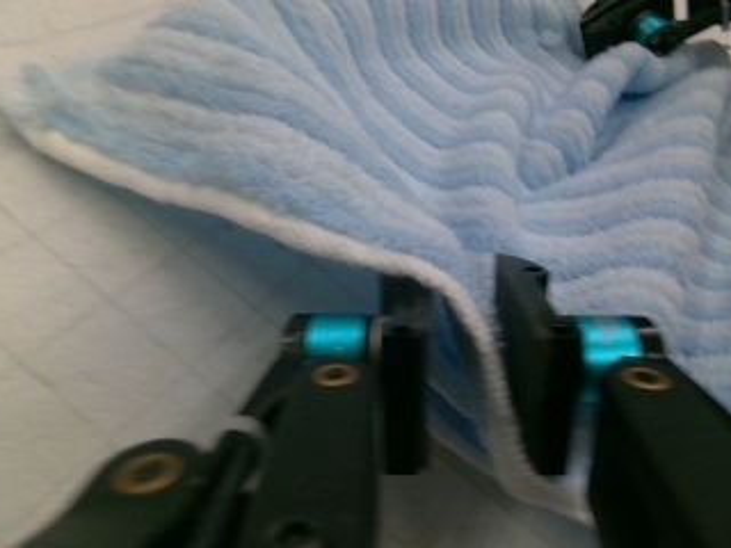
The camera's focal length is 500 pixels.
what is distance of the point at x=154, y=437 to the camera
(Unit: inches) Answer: Somewhere near 4.0in.
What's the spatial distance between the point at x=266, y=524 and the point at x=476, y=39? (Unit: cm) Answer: 20.6cm
